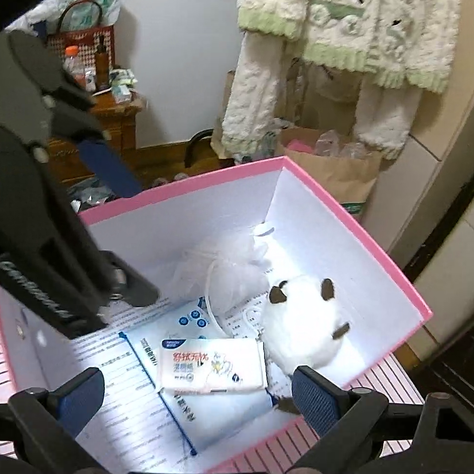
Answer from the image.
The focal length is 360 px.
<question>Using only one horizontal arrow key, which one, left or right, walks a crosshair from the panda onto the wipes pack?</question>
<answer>left</answer>
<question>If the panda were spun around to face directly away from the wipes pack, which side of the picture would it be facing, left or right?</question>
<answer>right</answer>
